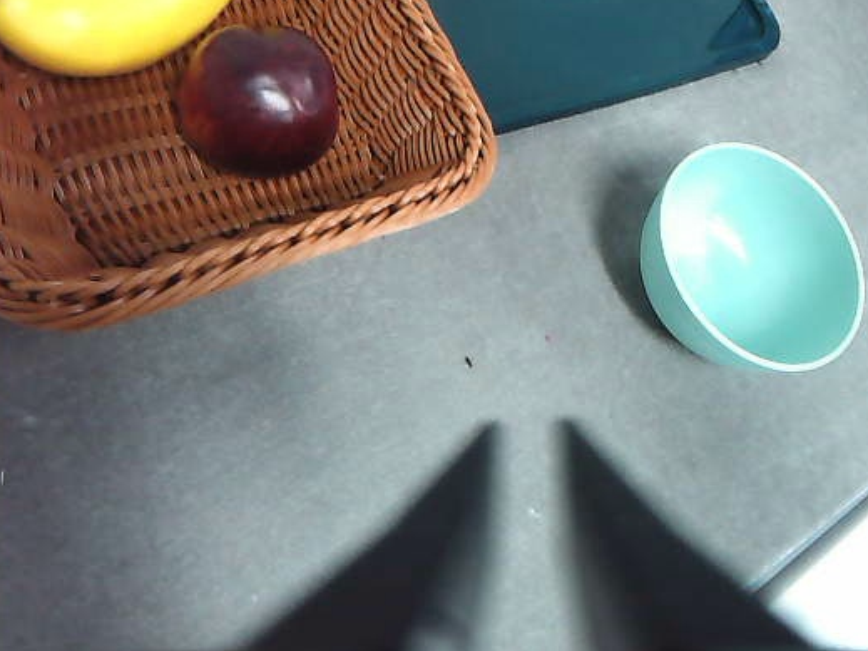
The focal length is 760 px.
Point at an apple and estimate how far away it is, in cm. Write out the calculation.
Pixel: (256, 99)
Edge pixels: (177, 98), (336, 104)
Apparent size = √((336 − 177)² + (104 − 98)²) = 159 px
Physical size ≈ 5.9 cm
Depth = focal length × physical size ÷ apparent size = 760 × 5.9 ÷ 159 = 28.2 cm
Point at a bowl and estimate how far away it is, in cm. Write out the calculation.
Pixel: (750, 258)
Edge pixels: (643, 242), (862, 270)
Apparent size = √((862 − 643)² + (270 − 242)²) = 221 px
Physical size ≈ 12.1 cm
Depth = focal length × physical size ÷ apparent size = 760 × 12.1 ÷ 221 = 41.6 cm
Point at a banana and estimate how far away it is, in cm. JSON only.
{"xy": [114, 19], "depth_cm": 29.3}
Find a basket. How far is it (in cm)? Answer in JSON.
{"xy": [111, 228], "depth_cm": 30.4}
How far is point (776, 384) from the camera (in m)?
0.42
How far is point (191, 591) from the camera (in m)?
0.28
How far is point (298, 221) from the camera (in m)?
0.29
